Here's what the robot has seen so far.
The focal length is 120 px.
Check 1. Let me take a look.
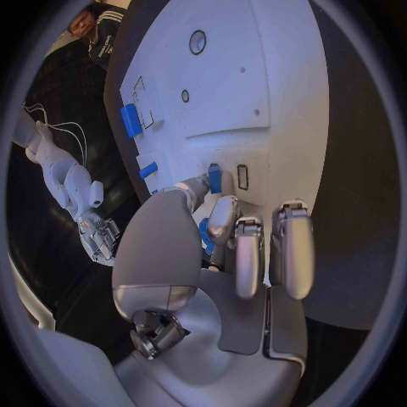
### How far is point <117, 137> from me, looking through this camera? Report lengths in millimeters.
363 millimetres

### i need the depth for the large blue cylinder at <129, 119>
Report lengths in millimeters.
179 millimetres

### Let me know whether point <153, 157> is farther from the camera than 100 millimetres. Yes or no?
Yes

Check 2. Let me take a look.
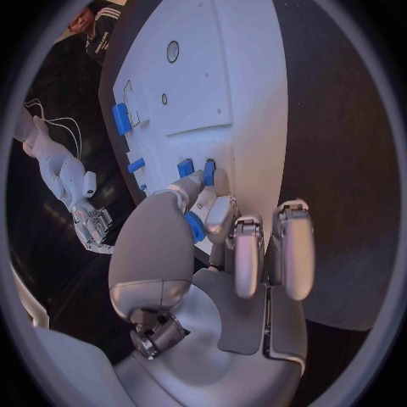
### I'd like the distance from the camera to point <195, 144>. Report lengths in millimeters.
136 millimetres

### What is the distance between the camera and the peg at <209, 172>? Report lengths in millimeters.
125 millimetres

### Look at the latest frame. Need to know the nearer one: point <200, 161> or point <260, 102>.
Point <260, 102>

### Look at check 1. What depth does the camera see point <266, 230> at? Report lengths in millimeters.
142 millimetres

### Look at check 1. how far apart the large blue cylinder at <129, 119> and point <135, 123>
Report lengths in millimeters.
15 millimetres

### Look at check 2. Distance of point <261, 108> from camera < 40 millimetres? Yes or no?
No

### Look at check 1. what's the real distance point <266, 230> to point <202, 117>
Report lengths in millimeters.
138 millimetres

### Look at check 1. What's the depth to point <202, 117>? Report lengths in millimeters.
113 millimetres

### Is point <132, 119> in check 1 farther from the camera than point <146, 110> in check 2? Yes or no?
Yes

